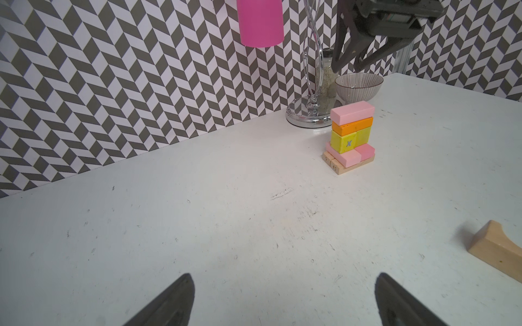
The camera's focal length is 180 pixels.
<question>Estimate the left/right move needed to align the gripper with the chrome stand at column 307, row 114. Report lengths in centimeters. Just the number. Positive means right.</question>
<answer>7.1</answer>
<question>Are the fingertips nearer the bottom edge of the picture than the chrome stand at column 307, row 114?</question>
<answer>yes</answer>
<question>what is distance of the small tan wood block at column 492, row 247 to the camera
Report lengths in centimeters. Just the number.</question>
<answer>18.5</answer>
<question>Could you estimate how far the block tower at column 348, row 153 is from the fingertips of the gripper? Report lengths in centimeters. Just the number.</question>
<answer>26.0</answer>
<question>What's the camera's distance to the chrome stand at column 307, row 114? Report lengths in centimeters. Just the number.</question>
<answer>45.6</answer>
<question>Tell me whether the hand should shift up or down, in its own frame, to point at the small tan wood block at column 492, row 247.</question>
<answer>down</answer>
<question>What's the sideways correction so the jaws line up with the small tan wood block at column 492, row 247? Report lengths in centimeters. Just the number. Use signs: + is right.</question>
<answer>21.5</answer>
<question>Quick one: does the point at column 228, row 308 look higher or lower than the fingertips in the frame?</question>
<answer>lower</answer>
